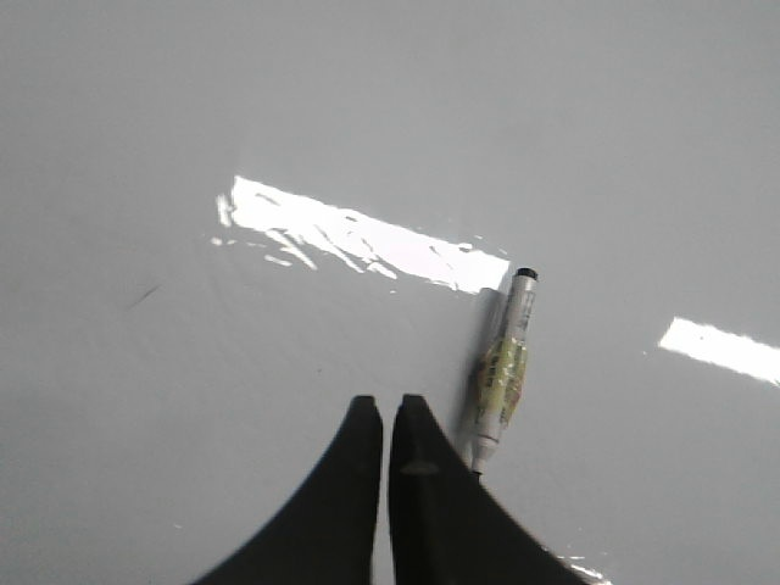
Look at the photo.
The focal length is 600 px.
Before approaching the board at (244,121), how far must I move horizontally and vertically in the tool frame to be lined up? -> Left 79 mm, then up 30 mm
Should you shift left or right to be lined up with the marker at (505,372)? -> Right
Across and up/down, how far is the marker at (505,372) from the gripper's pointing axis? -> Right 66 mm, then down 99 mm
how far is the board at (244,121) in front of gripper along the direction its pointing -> 250 mm
